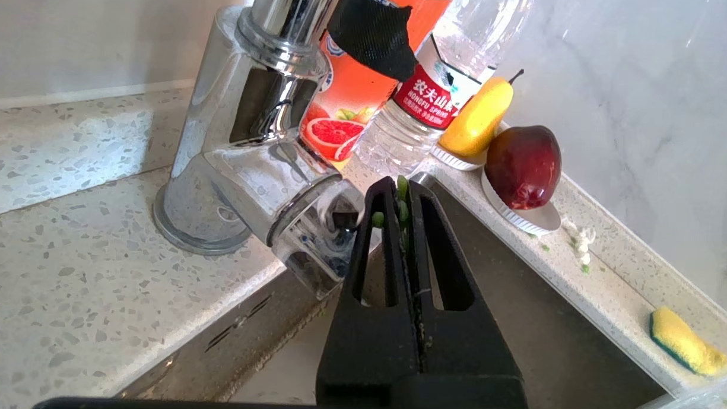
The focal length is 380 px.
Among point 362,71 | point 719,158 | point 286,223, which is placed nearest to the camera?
point 286,223

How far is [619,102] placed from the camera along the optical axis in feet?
1.414

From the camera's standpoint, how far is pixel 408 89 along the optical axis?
0.996 ft

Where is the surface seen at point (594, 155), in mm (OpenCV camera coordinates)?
(279, -60, 462)

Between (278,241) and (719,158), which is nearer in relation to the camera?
(278,241)

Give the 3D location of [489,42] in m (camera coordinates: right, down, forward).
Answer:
(0.097, -0.124, 0.294)

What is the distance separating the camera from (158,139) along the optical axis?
0.227m

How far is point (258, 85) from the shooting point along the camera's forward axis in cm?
15.9

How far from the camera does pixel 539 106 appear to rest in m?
0.474

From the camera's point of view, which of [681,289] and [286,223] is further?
[681,289]

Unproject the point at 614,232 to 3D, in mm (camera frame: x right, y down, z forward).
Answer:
(309, 34, 469)

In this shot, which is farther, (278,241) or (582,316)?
(582,316)

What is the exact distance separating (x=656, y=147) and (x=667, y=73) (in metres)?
0.079

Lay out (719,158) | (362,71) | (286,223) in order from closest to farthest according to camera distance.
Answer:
(286,223) < (362,71) < (719,158)

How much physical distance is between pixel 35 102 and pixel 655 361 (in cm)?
53.8

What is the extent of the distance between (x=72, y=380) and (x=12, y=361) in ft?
0.073

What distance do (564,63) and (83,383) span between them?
0.509 meters

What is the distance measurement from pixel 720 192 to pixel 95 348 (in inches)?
22.20

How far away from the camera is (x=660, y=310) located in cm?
43.6

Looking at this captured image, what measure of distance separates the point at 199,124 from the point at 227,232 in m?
0.067

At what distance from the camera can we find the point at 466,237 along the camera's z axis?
0.443 metres

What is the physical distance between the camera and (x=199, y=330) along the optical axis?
7.60 inches

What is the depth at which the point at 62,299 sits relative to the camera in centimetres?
16.9
